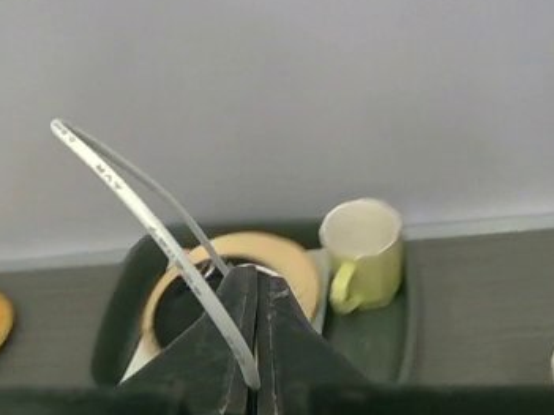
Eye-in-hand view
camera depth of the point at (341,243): 657 mm.
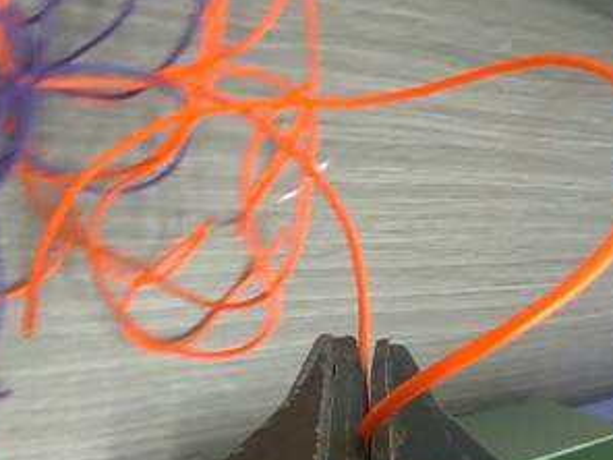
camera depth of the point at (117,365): 270 mm.
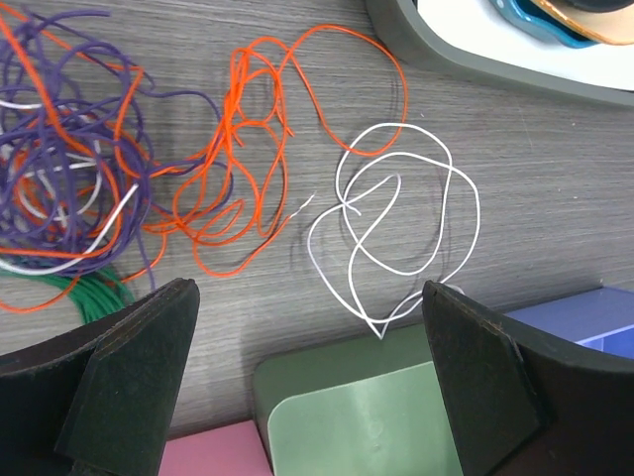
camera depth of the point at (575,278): 359 mm.
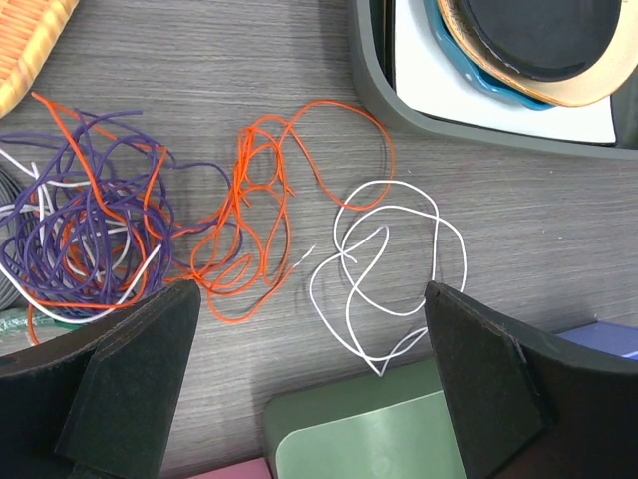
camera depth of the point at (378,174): 315 mm.
